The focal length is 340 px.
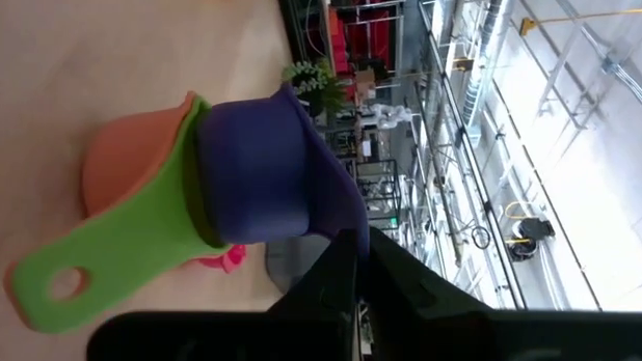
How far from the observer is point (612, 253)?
9.505ft

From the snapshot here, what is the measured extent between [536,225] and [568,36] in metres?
1.961

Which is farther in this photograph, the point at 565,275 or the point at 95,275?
the point at 565,275

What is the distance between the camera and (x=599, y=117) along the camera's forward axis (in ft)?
9.715

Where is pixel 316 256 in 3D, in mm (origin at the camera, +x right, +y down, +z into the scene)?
(-6, 96, 422)

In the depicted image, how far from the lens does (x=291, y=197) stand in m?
0.138

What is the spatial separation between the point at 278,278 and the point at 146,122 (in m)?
0.319

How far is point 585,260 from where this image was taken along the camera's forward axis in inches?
125.19

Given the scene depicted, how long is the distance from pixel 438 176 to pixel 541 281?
1752 mm

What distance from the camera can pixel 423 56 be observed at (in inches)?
185.36

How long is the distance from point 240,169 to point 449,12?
5261mm

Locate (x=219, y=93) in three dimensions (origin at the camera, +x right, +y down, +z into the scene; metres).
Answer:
(-0.099, -0.084, 0.329)

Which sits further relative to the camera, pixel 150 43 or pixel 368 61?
pixel 368 61

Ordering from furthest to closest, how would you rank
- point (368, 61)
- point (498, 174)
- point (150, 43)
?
point (498, 174) > point (368, 61) > point (150, 43)

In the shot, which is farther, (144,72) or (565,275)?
(565,275)

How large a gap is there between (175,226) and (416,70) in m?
5.079

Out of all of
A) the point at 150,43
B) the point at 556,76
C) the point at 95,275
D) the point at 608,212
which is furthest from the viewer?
the point at 556,76

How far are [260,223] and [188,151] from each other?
43 mm

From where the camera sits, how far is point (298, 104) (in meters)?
0.143

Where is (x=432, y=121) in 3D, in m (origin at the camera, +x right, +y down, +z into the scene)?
(1.594, -0.836, 4.785)

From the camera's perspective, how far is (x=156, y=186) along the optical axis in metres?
0.124

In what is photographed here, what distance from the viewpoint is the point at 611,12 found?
8.526 feet

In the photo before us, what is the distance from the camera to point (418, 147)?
4.800m
